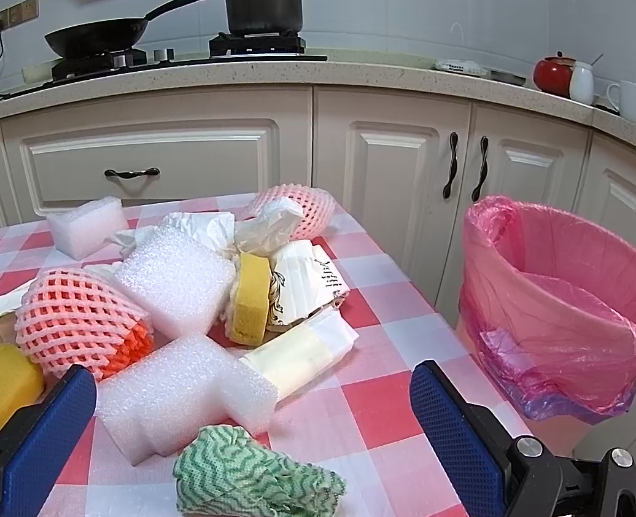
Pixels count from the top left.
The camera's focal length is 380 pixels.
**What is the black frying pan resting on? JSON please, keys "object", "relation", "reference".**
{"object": "black frying pan", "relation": "on", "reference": "stove burner"}

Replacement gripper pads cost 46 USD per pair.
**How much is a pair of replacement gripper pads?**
A pair of replacement gripper pads costs 46 USD.

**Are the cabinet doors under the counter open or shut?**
All shut

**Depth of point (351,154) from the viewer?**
683 millimeters

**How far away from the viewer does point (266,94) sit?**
625 millimeters

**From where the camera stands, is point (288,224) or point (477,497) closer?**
point (477,497)

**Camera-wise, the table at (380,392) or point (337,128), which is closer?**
the table at (380,392)

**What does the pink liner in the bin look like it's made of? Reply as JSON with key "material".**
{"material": "thin plastic"}

